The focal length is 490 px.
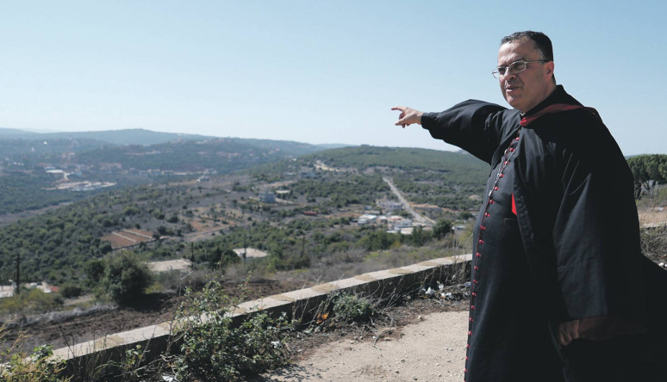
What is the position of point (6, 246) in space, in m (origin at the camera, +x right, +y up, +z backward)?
(-28.73, -4.97, -45.42)

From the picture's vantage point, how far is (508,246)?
1.73 meters

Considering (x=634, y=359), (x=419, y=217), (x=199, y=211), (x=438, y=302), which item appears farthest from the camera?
(x=199, y=211)

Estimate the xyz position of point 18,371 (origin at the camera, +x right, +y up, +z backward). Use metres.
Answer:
(-1.64, -0.95, -2.67)

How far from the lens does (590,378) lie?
5.09 feet

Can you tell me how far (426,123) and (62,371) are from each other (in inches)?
102

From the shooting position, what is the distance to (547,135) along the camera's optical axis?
173cm

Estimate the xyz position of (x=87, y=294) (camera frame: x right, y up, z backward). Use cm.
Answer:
(-866, -369, -1793)

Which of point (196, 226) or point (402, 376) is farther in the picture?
point (196, 226)

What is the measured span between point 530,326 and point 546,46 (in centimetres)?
103

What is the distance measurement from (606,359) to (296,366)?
2.48 m

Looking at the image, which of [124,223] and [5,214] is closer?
[124,223]

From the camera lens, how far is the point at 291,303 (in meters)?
4.27

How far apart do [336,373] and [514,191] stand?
2.26 meters

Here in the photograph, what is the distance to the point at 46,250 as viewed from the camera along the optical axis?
4597 cm

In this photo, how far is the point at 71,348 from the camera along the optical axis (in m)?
3.27

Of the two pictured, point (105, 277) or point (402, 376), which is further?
point (105, 277)

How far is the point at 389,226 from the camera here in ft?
154

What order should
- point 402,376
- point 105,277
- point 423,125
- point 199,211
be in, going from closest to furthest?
point 423,125, point 402,376, point 105,277, point 199,211

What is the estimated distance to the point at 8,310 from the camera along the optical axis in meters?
12.7

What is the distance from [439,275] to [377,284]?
3.08 ft

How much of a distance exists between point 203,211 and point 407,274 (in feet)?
225

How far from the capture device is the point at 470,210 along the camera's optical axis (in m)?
52.9
